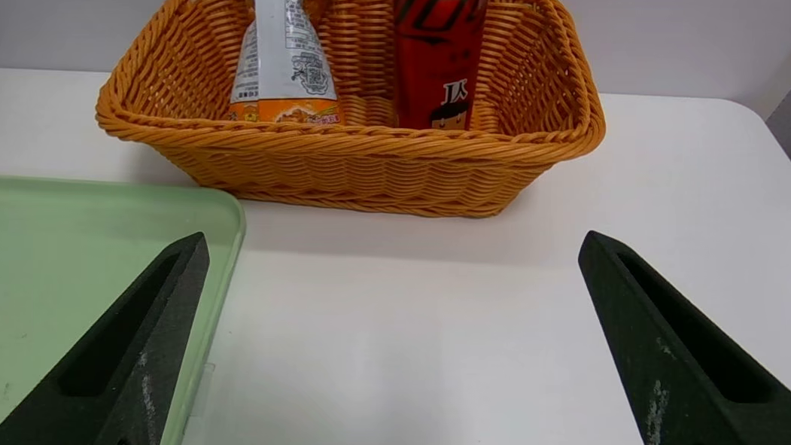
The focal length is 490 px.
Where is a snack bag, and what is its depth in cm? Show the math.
Pixel: (438, 25)
Edge pixels: (397, 62), (479, 62)
Size in pixels = 479 − 397 = 82 px
True size ≈ 5.1 cm
Distance = focal length × true size ÷ size in pixels = 490 × 5.1 ÷ 82 = 30.5 cm
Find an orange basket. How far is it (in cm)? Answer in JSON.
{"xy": [367, 166], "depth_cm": 28.8}
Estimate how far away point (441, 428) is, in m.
0.254
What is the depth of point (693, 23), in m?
0.381
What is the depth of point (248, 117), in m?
0.312
